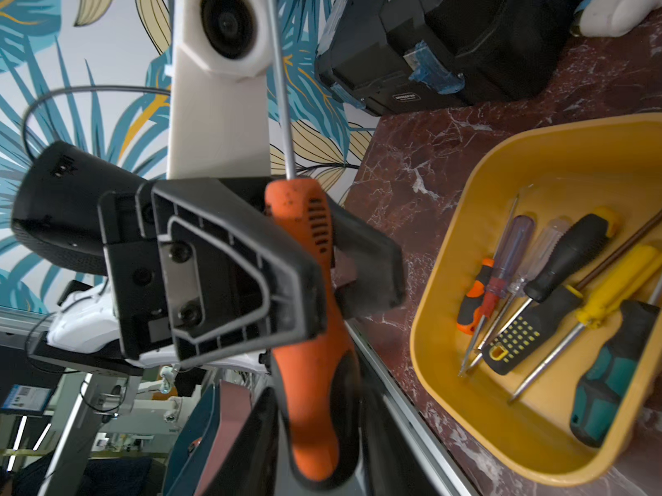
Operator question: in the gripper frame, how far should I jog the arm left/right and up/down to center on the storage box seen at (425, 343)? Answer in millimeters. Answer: right: 110, then down: 134
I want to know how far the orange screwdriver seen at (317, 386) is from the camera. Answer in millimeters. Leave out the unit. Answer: 71
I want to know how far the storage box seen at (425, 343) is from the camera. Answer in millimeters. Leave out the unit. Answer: 298
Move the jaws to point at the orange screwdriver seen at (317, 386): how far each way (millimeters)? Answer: left: 1, then up: 26
